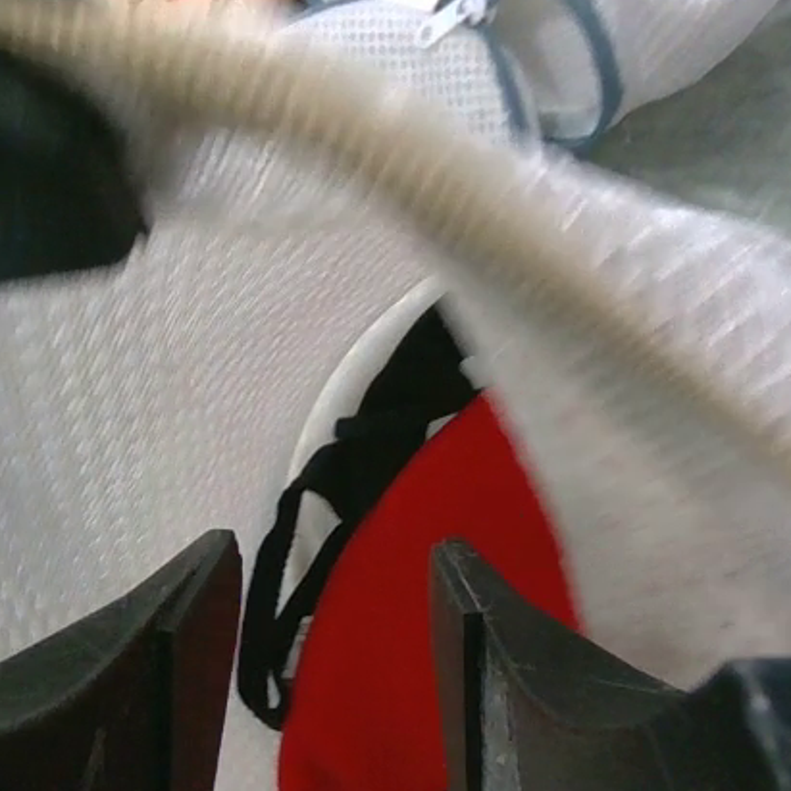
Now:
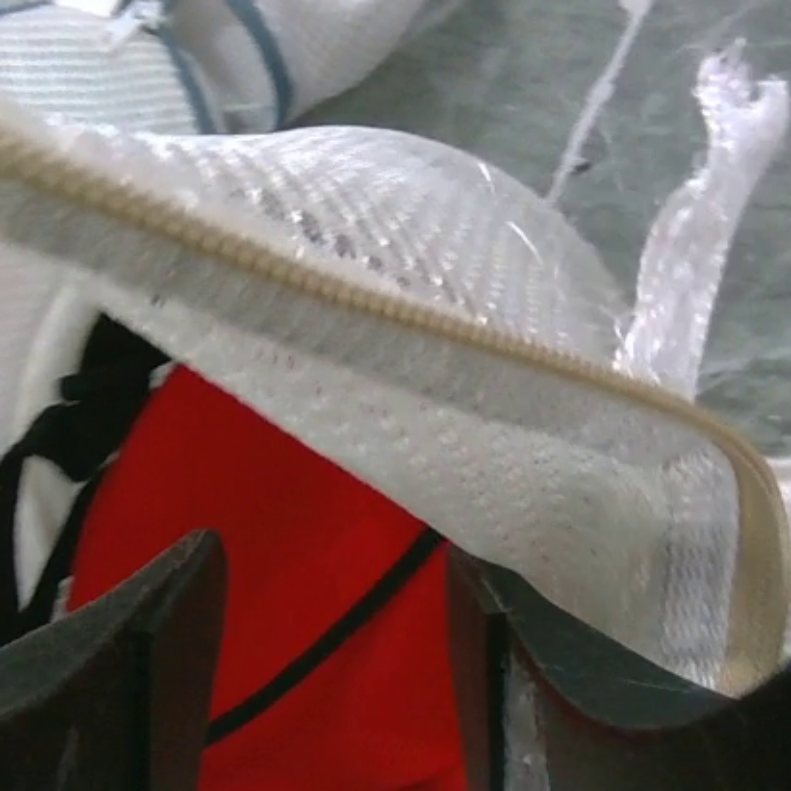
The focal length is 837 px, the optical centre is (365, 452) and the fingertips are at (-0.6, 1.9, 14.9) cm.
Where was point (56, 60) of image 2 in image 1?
[371, 55]
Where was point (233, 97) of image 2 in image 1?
[551, 97]
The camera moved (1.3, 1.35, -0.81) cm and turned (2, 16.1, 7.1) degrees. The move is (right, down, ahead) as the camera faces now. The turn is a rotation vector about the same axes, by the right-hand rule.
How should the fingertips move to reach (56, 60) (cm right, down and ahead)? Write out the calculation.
Match in image 1: (371, 55)
Lens distortion: small
Corrected for the turn = (371, 55) rotated by (-2, -16.1, -7.1) degrees = (82, 90)
Shift in y = 90 − 60 = 30 px
Pixels from centre = 90 − 452 = -362 px
Depth = (focal length × move down − pixels from centre × move ahead) / shift = (837 × 1.35 − (-362) × (-0.81)) / 30 = (1129.95 − 293.22) / 30 = 836.73 / 30 = 27.9 cm
Right of the camera ≈ -10.4 cm
Down from the camera ≈ -13.2 cm
Offset = (right, down, depth) − fingertips = (-10.4, -13.2, 27.9) − (-0.6, 1.9, 14.9) = (-9.8, -15.1, 13.0) cm
Between the fingers? no
